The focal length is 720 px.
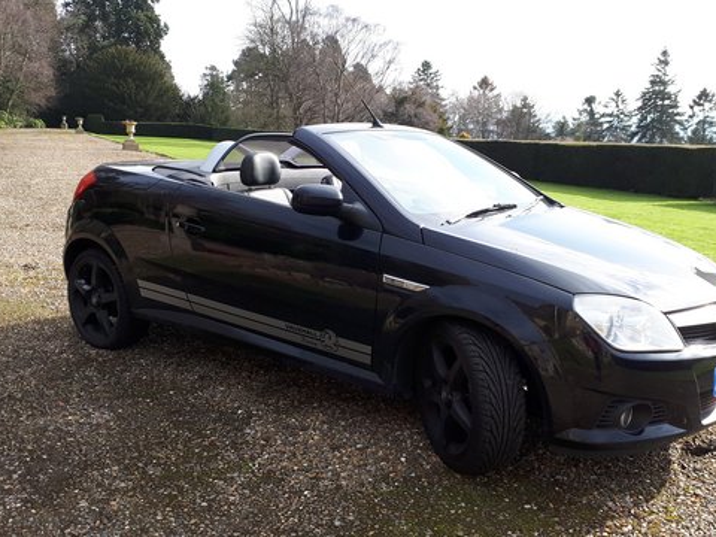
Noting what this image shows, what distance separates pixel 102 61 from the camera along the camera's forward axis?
213 ft

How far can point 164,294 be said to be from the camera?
440cm

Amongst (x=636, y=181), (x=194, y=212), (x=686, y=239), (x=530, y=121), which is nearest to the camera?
(x=194, y=212)

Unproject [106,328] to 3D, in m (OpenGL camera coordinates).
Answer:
(-1.67, -0.40, -4.84)

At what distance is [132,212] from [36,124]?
62272 mm

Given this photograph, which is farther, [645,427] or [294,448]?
[294,448]

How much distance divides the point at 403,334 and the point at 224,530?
114 centimetres

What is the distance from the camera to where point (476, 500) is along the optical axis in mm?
3098

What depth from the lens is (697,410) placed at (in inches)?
117

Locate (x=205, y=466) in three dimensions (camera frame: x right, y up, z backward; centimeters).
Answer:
(-71, -91, -336)

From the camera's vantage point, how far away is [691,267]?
346 centimetres

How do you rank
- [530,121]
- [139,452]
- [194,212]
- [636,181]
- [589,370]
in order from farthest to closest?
1. [530,121]
2. [636,181]
3. [194,212]
4. [139,452]
5. [589,370]

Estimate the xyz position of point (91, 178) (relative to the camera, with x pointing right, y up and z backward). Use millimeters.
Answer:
(-1778, 603, -4874)

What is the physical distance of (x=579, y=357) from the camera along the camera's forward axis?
9.43 feet

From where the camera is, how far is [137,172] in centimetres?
467

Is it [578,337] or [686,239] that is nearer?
[578,337]

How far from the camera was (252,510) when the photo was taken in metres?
3.00

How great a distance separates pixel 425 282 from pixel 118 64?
2651 inches

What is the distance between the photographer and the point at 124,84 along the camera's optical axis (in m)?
63.9

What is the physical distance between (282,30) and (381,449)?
51852 millimetres

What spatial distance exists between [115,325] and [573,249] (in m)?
2.98

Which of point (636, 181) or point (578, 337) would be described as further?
point (636, 181)

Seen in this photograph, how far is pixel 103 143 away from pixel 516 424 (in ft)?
112
